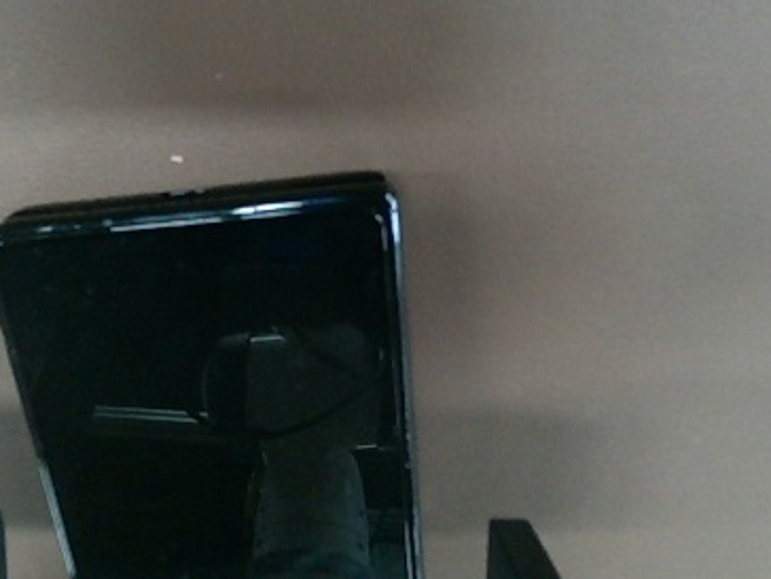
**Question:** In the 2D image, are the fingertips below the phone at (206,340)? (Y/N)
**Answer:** Y.

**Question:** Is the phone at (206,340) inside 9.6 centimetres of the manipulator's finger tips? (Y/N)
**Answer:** Y.

